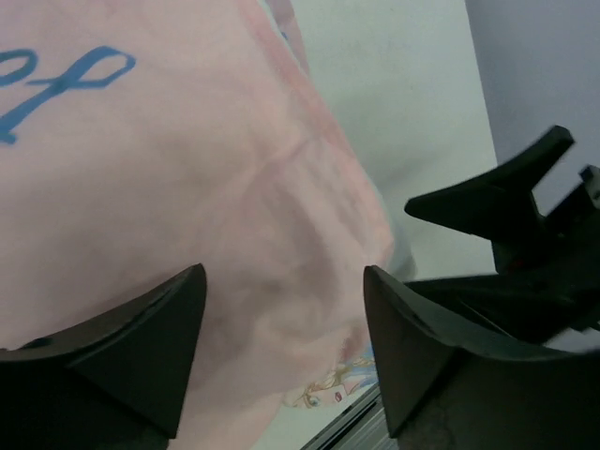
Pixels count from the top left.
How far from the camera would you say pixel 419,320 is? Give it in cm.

8.8 centimetres

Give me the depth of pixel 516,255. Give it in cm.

26.3 centimetres

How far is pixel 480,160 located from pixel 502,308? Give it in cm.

47.3 centimetres

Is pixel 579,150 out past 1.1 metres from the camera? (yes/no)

no

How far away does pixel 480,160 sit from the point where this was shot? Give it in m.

0.612 metres

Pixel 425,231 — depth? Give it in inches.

21.2 inches

